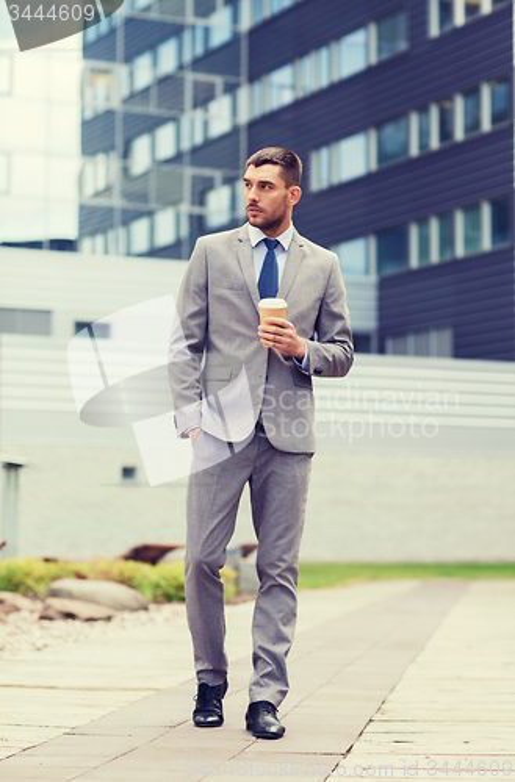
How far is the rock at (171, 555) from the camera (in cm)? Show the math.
Edge pixels: (158, 560), (185, 556)
True size ≈ 30.4 cm
Apparent size = √((185 - 158)² + (560 - 556)²) = 27 px
Focal length ≈ 1110 px
Distance from the camera = focal length × true size / apparent size = 1110 × 30.4 / 27 = 1249.8 cm
